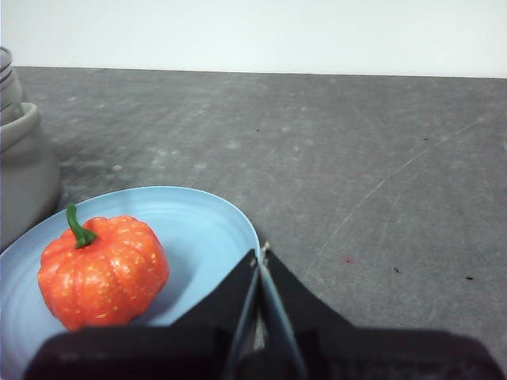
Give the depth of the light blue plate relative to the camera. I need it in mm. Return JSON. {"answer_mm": 317}
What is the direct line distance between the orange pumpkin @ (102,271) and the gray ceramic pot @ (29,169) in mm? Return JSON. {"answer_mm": 137}
